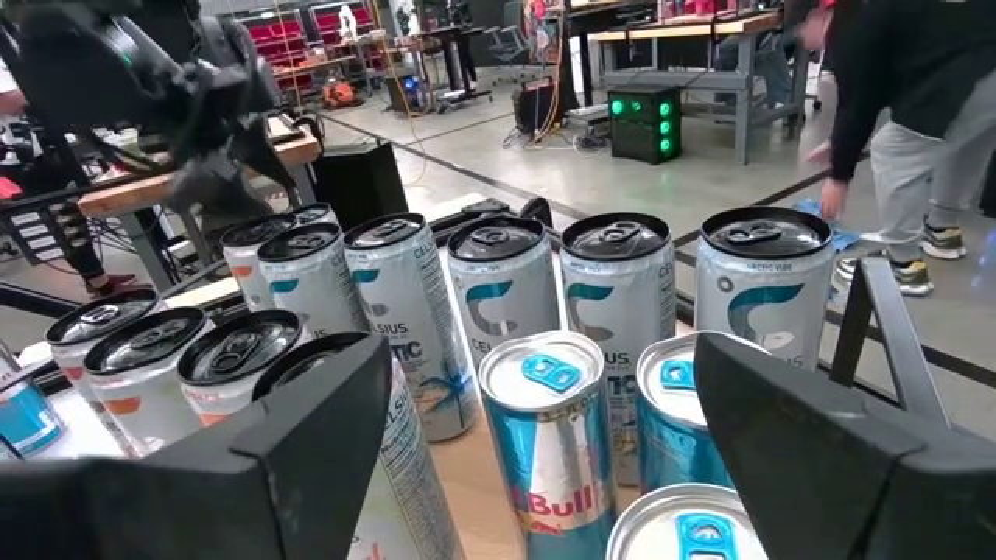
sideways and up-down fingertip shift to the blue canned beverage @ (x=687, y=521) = right by 0.04 m, down by 0.05 m
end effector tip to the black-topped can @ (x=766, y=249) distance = 0.15 m
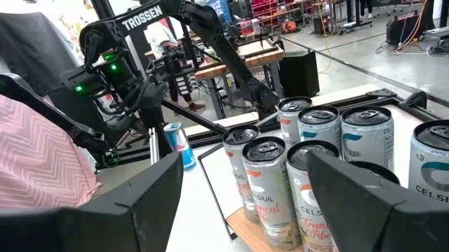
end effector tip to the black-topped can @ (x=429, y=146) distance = 0.20 m
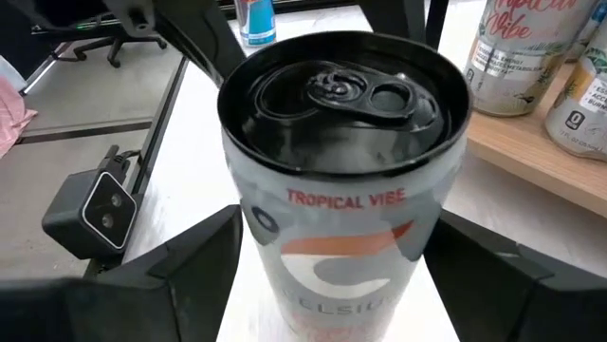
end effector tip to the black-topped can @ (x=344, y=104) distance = 0.05 m
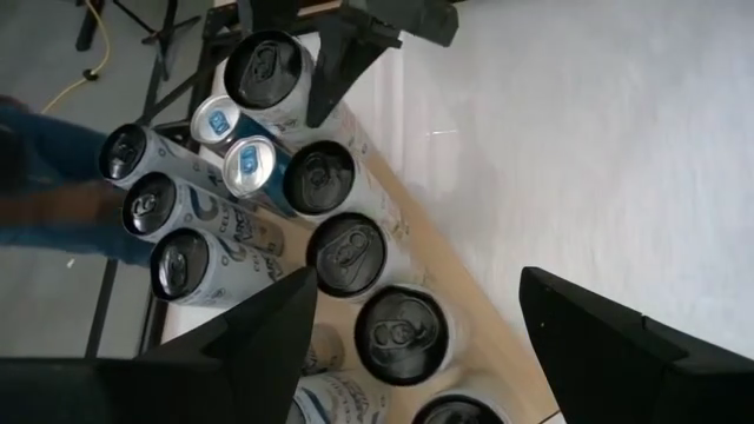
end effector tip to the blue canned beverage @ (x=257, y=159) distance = 0.23 m
